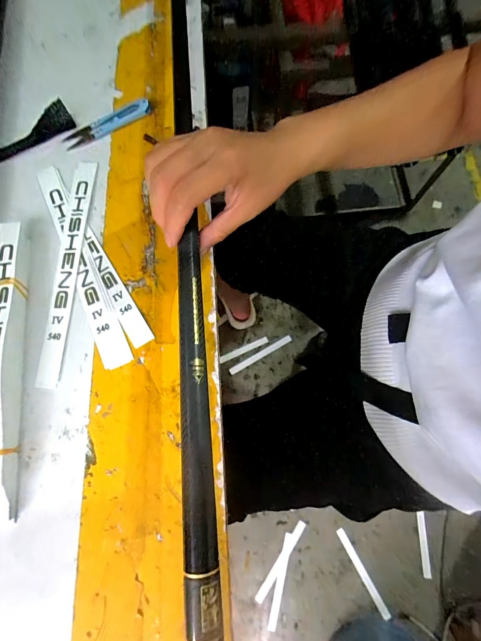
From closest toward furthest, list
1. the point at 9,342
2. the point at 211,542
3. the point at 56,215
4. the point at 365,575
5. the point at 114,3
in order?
the point at 211,542 < the point at 9,342 < the point at 56,215 < the point at 114,3 < the point at 365,575

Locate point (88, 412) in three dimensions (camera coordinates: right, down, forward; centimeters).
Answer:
(-12.9, 7.8, 26.1)

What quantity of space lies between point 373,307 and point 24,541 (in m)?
0.408

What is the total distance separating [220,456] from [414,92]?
0.357m

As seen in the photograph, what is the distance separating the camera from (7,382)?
0.265 meters

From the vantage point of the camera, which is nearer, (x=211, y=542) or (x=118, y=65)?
(x=211, y=542)

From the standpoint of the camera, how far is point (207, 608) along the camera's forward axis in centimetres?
16.7

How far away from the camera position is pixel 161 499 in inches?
9.46

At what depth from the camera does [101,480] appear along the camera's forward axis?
245 millimetres

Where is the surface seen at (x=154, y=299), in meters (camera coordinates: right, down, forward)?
(-0.080, -0.020, 0.288)

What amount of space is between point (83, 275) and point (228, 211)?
6.11 inches

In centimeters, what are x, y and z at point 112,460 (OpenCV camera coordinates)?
(-10.4, 11.3, 24.9)

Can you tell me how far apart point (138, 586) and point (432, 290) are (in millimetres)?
364

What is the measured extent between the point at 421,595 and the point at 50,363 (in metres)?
1.063

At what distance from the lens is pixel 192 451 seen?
0.644ft

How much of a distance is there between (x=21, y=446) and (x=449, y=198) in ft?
4.204

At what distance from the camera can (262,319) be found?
39.51 inches

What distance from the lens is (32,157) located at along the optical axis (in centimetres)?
33.4

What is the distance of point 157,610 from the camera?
22.0 cm

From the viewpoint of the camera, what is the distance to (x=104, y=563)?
0.750 ft

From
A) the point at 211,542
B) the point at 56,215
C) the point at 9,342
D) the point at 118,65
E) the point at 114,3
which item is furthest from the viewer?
the point at 114,3

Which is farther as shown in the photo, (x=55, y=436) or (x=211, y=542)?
(x=55, y=436)

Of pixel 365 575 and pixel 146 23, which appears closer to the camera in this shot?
pixel 146 23
